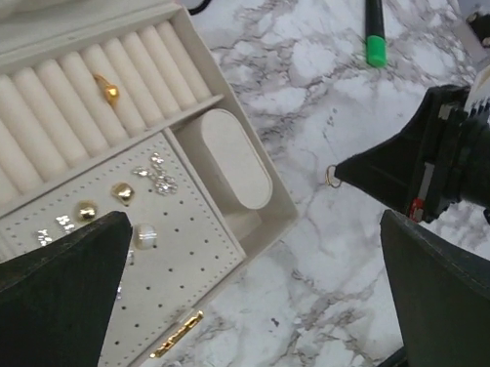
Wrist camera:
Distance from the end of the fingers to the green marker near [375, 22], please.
approx. 44.6 cm
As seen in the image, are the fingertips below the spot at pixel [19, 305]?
no
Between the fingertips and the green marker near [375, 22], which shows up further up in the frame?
the green marker near [375, 22]
